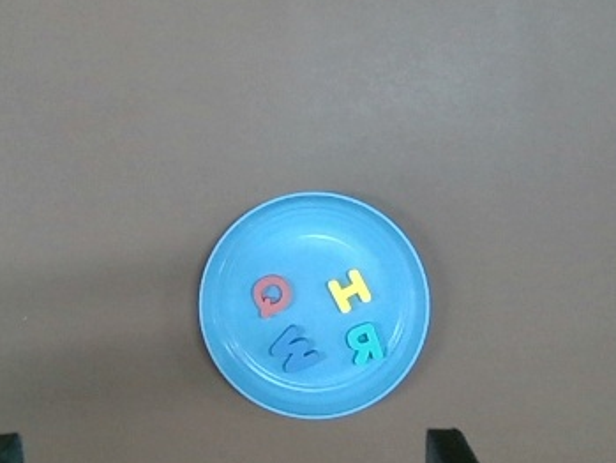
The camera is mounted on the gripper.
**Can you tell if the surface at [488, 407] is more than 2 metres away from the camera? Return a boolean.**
false

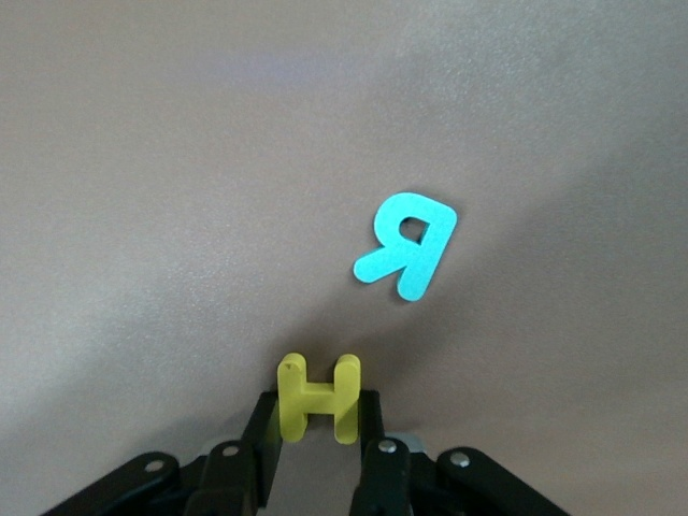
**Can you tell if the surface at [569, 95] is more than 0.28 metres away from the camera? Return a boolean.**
false

